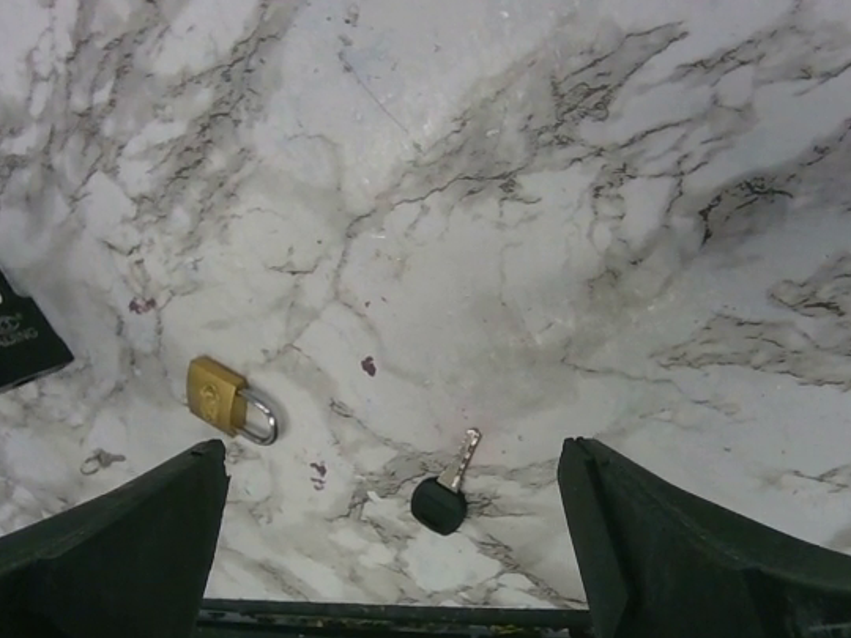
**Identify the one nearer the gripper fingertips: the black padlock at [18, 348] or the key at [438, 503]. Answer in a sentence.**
Looking at the black padlock at [18, 348] and the key at [438, 503], the one closer to the robot's fingers is the key.

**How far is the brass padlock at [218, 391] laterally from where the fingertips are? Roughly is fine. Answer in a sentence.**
The lateral shift required before the jaws line up with the brass padlock at [218, 391] is 10 cm to the left.

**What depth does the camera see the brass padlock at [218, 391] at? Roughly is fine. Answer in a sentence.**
The picture puts the brass padlock at [218, 391] at a depth of 32 cm.

